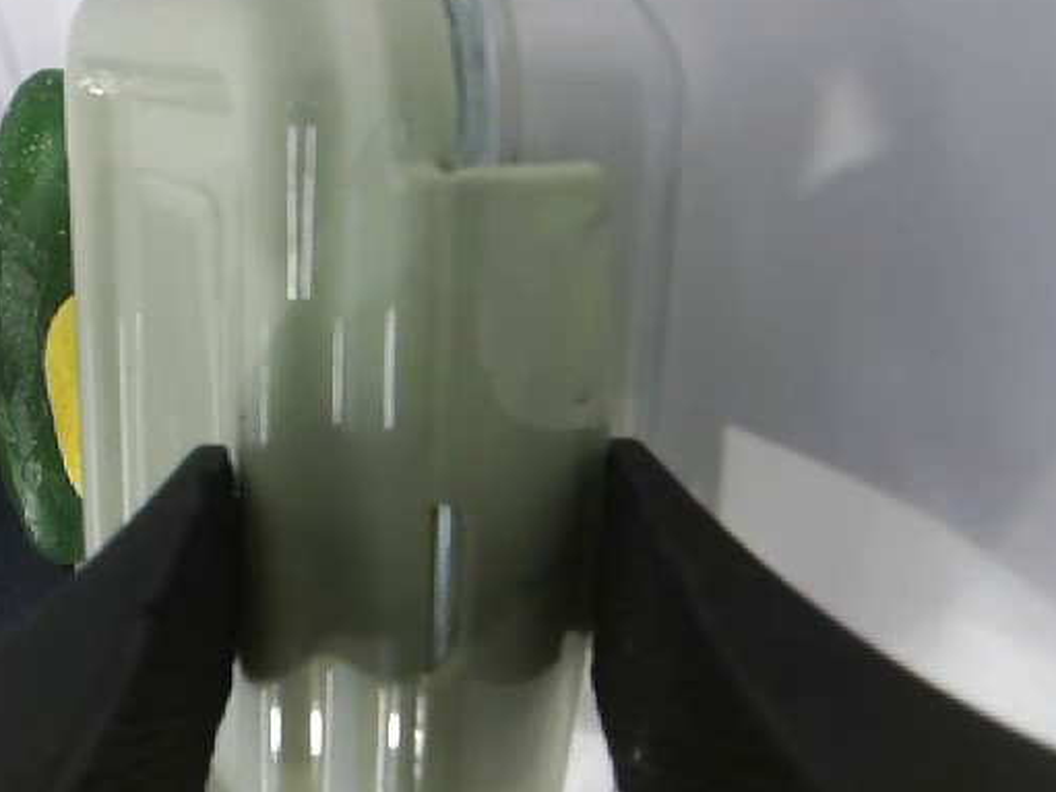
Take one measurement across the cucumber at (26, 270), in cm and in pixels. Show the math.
Actual span ≈ 15.5 cm
Endpoints: (20, 86), (36, 547)
Apparent span = √((36 - 20)² + (547 - 86)²) = 461 px
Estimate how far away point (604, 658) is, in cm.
10.6
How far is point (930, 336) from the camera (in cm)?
11.2
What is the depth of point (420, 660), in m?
0.096
